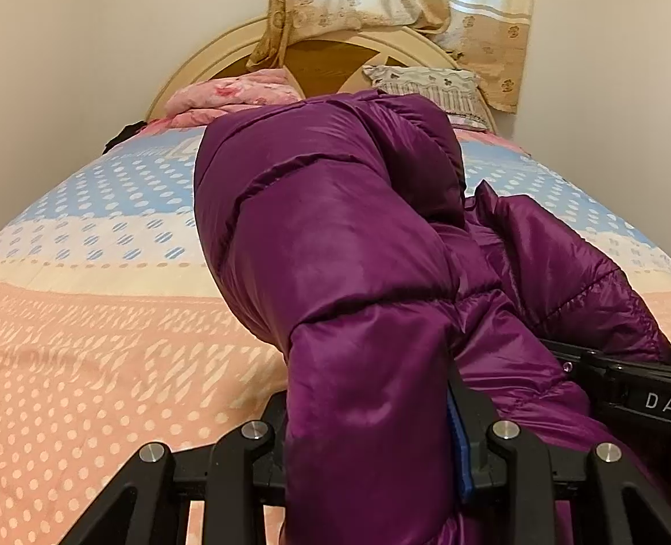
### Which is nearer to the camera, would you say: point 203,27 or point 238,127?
Point 238,127.

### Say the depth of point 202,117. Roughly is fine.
48 inches.

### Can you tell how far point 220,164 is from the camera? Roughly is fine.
5 inches.

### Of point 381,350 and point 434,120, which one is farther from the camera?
Point 434,120.

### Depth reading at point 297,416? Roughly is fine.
3 inches.

